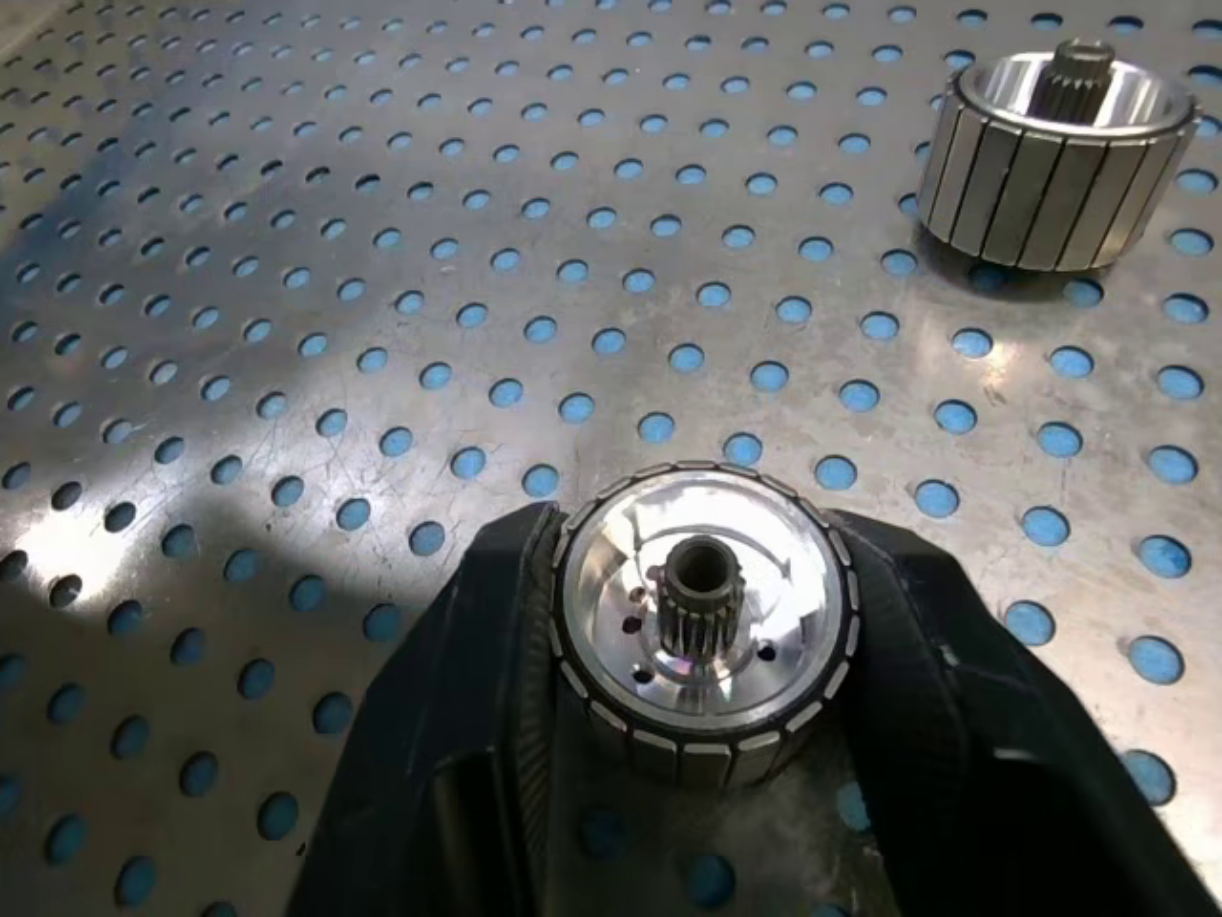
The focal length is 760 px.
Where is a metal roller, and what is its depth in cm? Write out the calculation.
Pixel: (695, 631)
Opposite edges: (556, 625), (856, 625)
Size in pixels = 856 - 556 = 300 px
Physical size: about 3.4 cm
Depth = focal length * physical size / size in pixels = 760 * 3.4 / 300 = 8.6 cm
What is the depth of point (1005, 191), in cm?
12.5
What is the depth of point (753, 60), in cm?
18.1
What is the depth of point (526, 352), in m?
0.14
